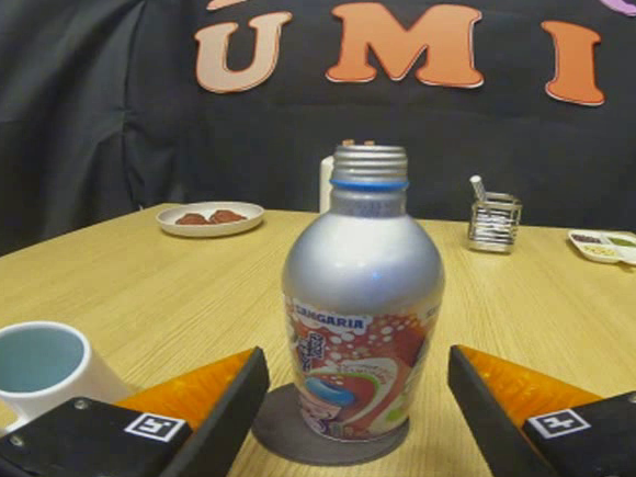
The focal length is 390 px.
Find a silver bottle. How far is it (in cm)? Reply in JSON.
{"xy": [362, 304], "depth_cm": 11.3}
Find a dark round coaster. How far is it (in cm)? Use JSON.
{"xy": [293, 442], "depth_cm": 14.7}
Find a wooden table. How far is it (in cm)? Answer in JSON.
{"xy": [162, 293], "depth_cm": 33.5}
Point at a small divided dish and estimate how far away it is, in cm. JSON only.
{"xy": [612, 247], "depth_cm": 50.3}
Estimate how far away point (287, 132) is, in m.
0.876
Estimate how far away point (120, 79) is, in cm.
85.8
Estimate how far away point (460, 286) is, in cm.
39.0
